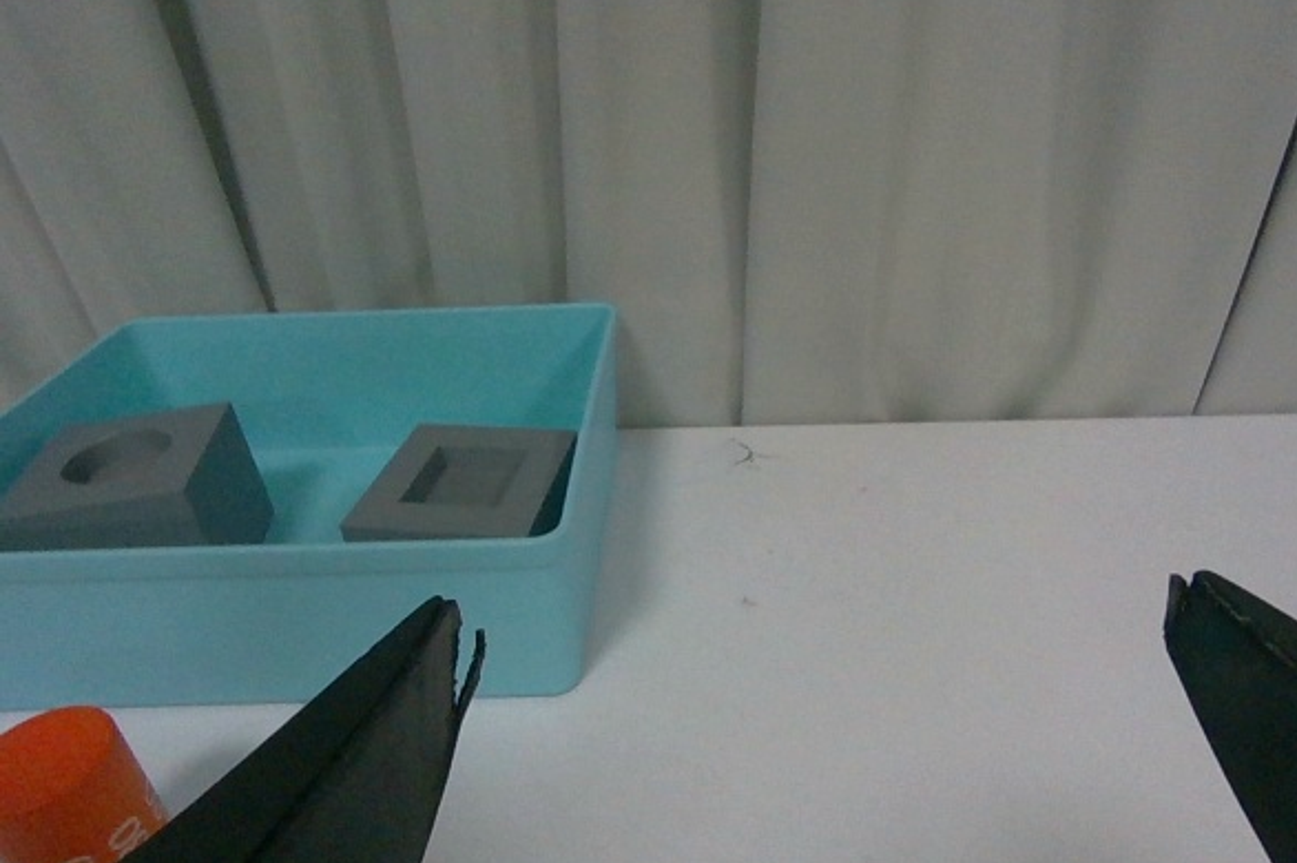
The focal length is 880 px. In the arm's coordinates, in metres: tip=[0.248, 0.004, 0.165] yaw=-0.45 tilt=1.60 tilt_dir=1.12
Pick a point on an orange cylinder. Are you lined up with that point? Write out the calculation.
Orange cylinder: pixel (67, 806)
Where the gripper would land if lowered straight down: below the picture
Offset right in the picture ≈ -0.228 m
Offset up in the picture ≈ 0.114 m
Picture right, in the arm's axes = (cos(yaw), sin(yaw)) = (cos(-0.45), sin(-0.45)) = (0.900, -0.435)
Picture up, in the arm's axes = (-sin(yaw), cos(yaw)) = (0.435, 0.900)
Move = offset right × picture right + offset up × picture up = -0.228 × (0.900, -0.435) + 0.114 × (0.435, 0.900) = (-0.156, 0.202) m
New position = tip + move = (0.248, 0.004) + (-0.156, 0.202) = (0.092, 0.206) m
Length of the move = √((-0.156)² + 0.202²) = 0.255 m
Lined up (within 0.02 m)? 0.255 ≥ 0.02, so no
